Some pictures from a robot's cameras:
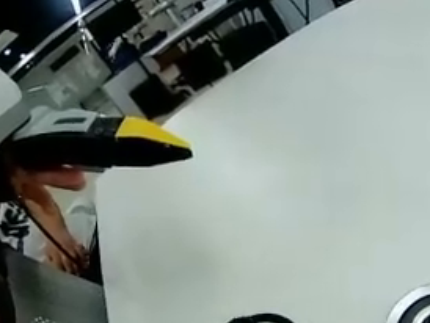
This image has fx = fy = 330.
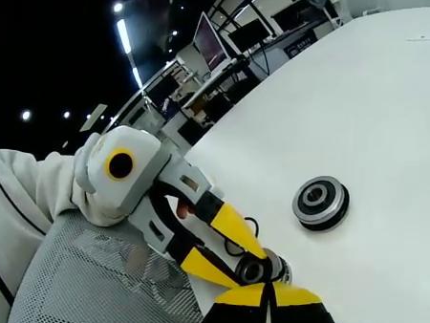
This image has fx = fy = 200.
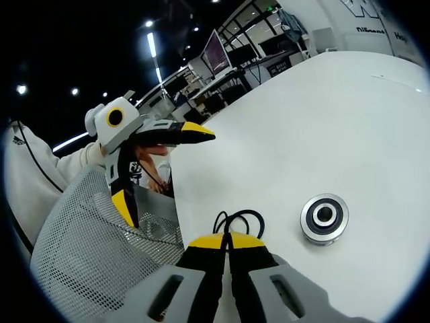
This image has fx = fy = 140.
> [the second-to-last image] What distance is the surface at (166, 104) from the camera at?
389.0 cm
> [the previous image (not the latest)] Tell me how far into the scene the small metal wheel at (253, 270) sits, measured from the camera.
12.6 cm
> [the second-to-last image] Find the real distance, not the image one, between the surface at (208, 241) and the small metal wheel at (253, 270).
10.5 cm
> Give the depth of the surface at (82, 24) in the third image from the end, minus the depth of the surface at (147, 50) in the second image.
99.9 cm
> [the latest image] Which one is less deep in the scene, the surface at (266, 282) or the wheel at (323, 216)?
the surface at (266, 282)
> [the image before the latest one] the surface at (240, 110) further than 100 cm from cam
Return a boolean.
false
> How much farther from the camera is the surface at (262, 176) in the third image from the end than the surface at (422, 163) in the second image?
16.3 cm
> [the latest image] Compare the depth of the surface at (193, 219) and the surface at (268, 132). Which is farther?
the surface at (268, 132)
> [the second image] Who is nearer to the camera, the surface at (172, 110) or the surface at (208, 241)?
the surface at (208, 241)
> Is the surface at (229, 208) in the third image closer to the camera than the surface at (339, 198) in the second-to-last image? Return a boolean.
false
